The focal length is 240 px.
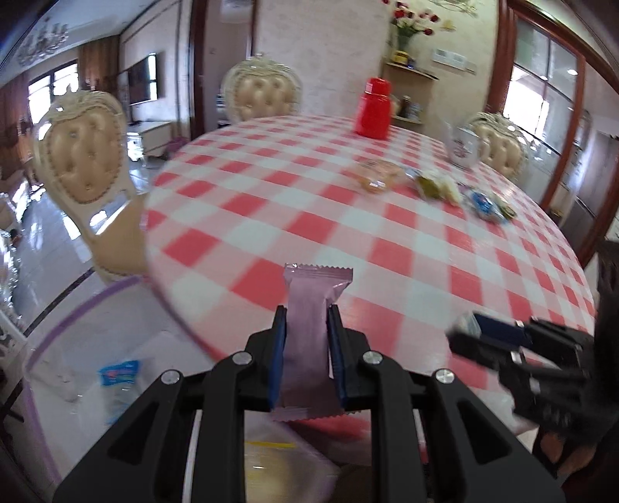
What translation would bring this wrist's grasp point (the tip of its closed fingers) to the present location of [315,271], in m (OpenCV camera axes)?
(0.004, -0.025, 0.006)

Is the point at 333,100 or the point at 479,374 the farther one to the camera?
the point at 333,100

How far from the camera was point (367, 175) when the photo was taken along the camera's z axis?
0.397 metres

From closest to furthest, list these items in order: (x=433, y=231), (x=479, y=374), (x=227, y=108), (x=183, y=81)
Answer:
1. (x=479, y=374)
2. (x=433, y=231)
3. (x=227, y=108)
4. (x=183, y=81)

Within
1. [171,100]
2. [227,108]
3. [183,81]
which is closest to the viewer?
[227,108]

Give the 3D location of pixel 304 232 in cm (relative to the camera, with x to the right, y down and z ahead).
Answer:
(-0.5, -2.9, 30.9)

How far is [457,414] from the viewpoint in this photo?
0.156 ft

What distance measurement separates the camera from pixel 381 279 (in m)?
0.260

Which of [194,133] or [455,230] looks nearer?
[455,230]

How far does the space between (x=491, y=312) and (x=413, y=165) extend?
1.646ft

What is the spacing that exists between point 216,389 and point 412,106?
1.750 meters

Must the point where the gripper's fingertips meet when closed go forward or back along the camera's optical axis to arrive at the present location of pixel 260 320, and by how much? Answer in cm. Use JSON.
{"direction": "forward", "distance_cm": 7.7}

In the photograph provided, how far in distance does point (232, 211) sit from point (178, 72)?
2879 mm

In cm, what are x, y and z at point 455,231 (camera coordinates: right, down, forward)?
(25.8, -4.0, 36.1)

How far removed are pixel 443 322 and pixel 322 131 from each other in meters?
0.748

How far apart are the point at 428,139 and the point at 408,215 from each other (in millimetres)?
932

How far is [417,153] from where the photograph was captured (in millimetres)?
721

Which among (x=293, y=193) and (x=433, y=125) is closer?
(x=293, y=193)

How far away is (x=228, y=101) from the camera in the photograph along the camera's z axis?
1077 mm

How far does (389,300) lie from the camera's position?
0.239 metres

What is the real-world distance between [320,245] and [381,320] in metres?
0.119

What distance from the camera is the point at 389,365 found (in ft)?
0.247

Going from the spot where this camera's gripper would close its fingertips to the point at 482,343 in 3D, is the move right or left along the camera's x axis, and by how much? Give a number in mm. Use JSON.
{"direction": "right", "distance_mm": 111}

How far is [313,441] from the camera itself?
14.4 cm

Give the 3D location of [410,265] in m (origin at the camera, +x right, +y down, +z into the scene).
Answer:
(0.129, 0.013, 0.284)

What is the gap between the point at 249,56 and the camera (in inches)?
55.93

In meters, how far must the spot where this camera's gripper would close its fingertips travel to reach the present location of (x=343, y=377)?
0.058
